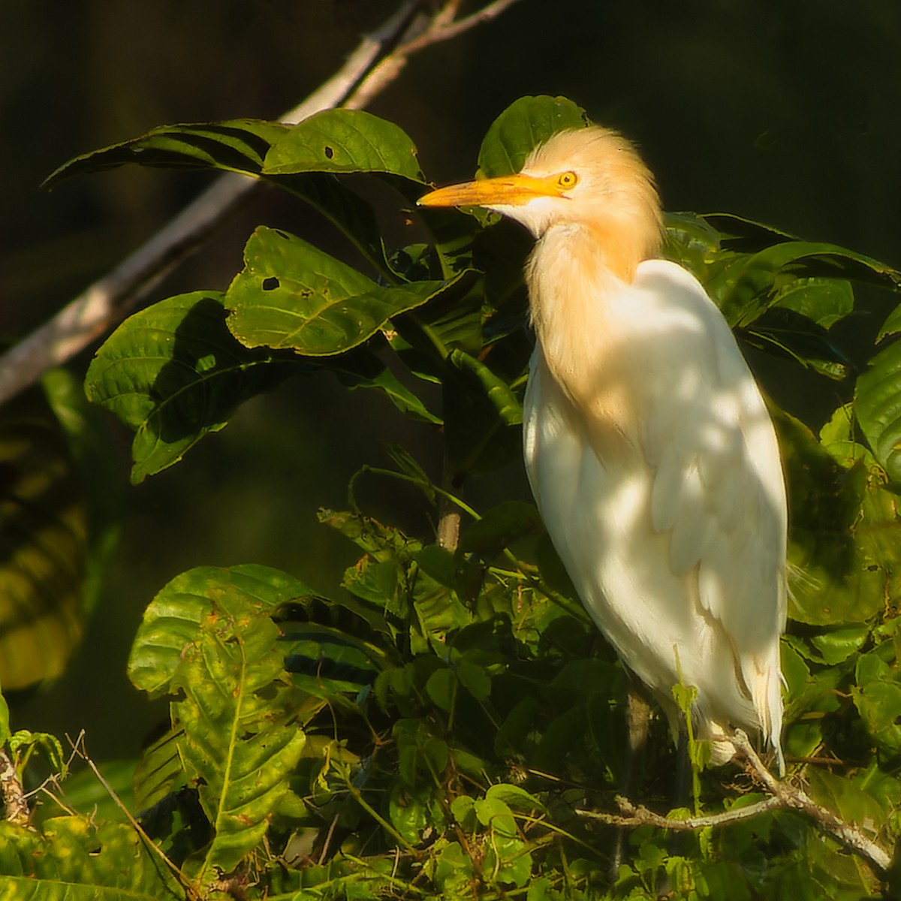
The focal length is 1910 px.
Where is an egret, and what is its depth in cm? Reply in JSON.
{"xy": [649, 441], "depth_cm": 121.4}
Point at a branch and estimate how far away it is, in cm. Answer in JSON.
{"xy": [773, 802], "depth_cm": 99.1}
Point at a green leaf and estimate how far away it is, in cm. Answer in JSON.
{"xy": [236, 724], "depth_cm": 103.8}
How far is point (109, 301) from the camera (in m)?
1.178
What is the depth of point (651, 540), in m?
1.239
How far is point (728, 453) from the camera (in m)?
1.195
